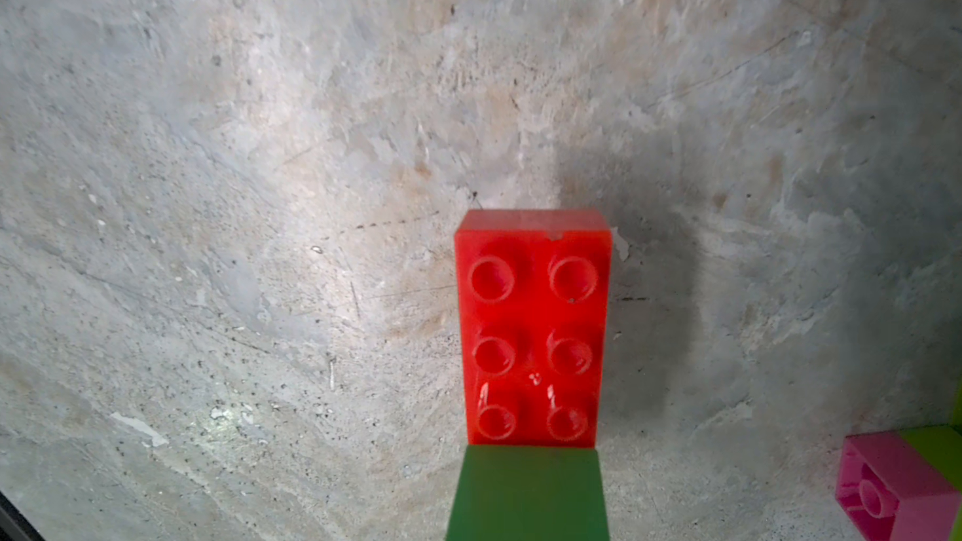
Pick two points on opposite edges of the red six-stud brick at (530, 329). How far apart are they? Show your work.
Physical size ~ 3.2 cm
Opposite edges: (460, 329), (605, 329)
Size in pixels = 605 - 460 = 145 px
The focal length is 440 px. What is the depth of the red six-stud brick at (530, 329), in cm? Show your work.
Distance = focal length * physical size / size in pixels = 440 * 3.2 / 145 = 9.7 cm
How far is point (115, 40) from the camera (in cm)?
12.6
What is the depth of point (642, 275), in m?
0.153
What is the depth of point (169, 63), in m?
0.128
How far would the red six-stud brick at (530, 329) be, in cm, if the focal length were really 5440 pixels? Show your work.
Distance = focal length * physical size / size in pixels = 5440 * 3.2 / 145 = 120.1 cm
